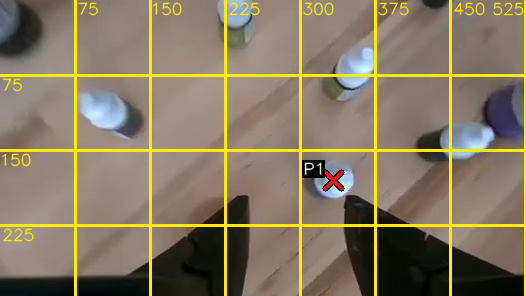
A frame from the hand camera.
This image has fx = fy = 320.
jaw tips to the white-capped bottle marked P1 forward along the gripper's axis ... 4 cm
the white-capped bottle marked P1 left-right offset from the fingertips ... 2 cm right
